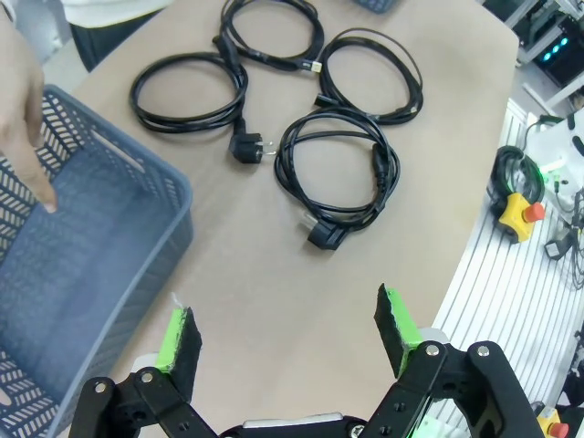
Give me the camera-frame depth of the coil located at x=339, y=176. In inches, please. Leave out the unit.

16.5

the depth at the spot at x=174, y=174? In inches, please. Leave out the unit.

9.9

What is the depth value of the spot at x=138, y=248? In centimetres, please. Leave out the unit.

35.0

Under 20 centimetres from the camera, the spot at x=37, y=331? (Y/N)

N

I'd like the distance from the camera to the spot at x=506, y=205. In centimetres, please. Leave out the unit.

59.7

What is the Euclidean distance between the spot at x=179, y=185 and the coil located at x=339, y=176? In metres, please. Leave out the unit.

0.221

